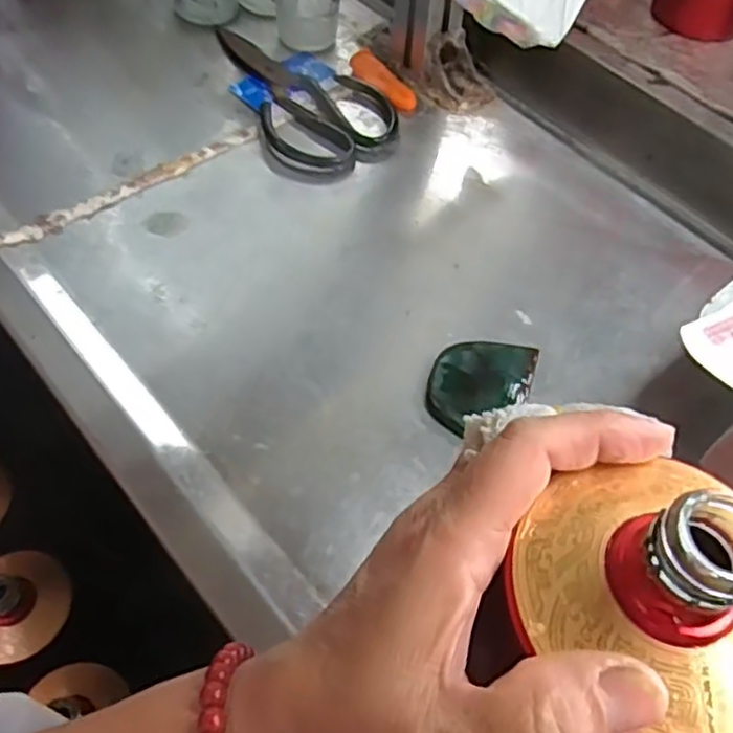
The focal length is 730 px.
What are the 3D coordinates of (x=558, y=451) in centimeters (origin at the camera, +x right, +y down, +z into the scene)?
(5.4, 2.4, 20.5)

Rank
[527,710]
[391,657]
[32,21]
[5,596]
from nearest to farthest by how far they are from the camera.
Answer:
[527,710]
[391,657]
[5,596]
[32,21]

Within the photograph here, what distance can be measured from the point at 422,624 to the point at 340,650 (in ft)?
0.09

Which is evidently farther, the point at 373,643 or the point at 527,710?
the point at 373,643

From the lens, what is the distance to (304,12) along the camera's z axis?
638 mm

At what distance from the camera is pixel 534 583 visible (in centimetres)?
19.3

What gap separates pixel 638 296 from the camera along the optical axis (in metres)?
0.49

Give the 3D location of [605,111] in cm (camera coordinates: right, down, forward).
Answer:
(19.8, -21.2, 60.5)

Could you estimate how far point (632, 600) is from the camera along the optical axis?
186 millimetres

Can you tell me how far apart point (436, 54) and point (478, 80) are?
0.146 ft

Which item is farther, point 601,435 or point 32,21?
point 32,21

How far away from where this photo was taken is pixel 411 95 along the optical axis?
0.60m

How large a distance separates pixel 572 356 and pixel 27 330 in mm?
338

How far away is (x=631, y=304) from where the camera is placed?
491 mm

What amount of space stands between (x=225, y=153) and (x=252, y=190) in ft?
0.14

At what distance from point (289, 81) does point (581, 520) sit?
1.669ft

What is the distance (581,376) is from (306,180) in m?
0.25

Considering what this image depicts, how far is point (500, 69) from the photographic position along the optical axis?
0.69 meters

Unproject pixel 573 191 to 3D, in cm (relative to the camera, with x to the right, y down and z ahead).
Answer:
(15.8, -13.4, 55.8)

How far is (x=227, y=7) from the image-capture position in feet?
2.13

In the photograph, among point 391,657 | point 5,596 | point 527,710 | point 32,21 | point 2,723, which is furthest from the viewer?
point 32,21

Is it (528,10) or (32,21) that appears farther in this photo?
(32,21)

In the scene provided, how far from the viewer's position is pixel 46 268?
0.48 meters
